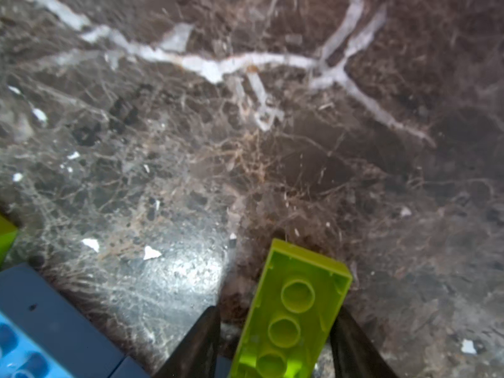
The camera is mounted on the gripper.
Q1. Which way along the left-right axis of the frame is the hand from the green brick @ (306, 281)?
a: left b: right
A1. a

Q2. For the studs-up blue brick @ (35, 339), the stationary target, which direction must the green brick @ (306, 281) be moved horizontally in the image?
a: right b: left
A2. b

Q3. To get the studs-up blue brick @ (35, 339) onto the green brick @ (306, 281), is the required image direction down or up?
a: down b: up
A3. b

